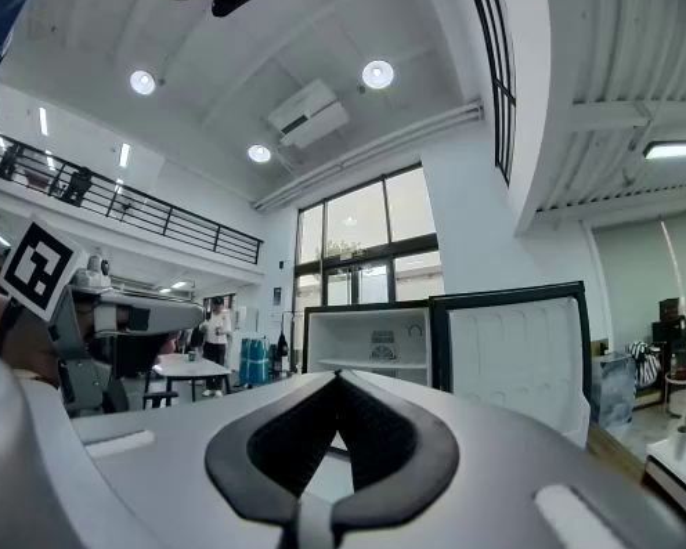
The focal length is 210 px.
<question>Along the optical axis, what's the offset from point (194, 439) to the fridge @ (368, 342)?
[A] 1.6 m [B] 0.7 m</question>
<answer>B</answer>
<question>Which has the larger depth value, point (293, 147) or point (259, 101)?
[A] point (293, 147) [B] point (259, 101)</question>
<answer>A</answer>
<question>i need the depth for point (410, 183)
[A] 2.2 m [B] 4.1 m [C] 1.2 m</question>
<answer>B</answer>
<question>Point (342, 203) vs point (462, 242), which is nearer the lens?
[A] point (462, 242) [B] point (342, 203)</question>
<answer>A</answer>
